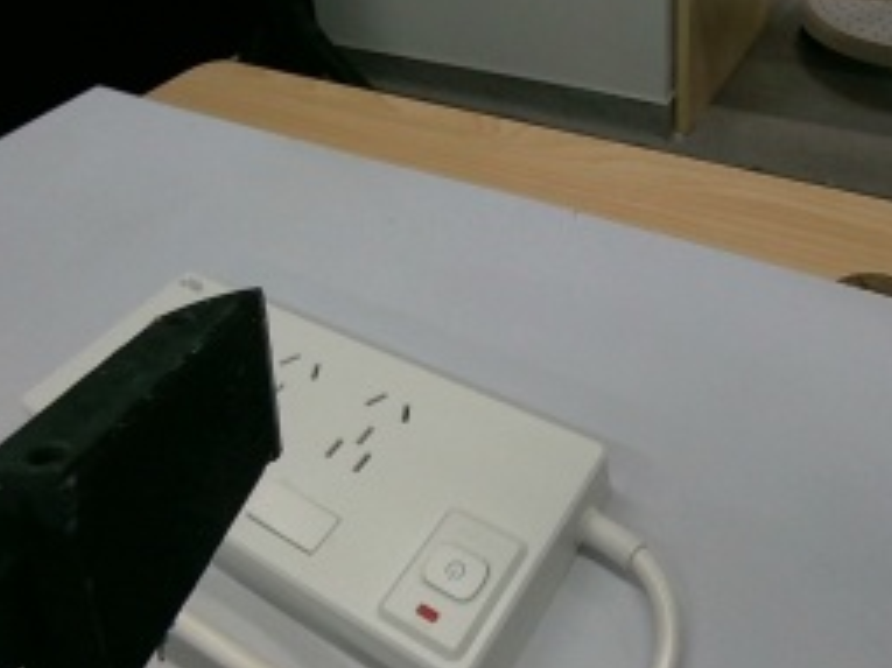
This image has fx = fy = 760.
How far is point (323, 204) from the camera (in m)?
0.416
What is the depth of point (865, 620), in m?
0.222
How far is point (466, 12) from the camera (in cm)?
159.7
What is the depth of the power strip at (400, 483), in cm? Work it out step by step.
True size ≈ 9.0 cm
Opposite edges: (335, 642), (444, 380)
Size in pixels = sqrt((444 - 335)^2 + (642 - 380)^2) = 284 px
Depth = focal length * true size / size in pixels = 760 * 9.0 / 284 = 24.1 cm
